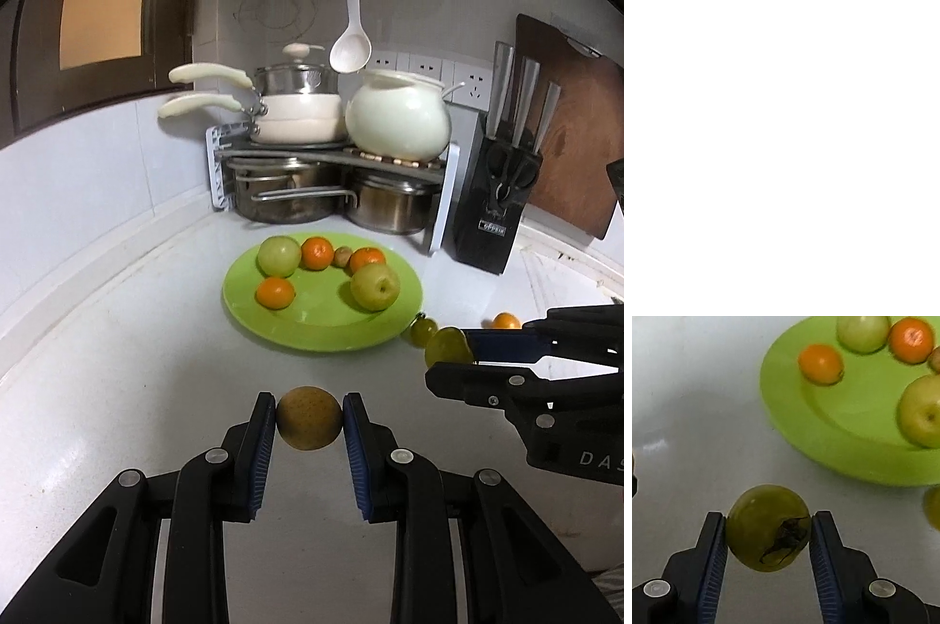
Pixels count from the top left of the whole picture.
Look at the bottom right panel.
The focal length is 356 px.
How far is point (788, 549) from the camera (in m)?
0.108
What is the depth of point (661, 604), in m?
0.072
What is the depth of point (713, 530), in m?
0.107
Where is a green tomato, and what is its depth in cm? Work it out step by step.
Location: (768, 532)
Endpoints: (739, 561), (796, 493)
Span in the image = √((796 − 739)² + (561 − 493)²) = 89 px
True span ≈ 2.9 cm
Depth = focal length × true span / span in the image = 356 × 2.9 / 89 = 11.6 cm
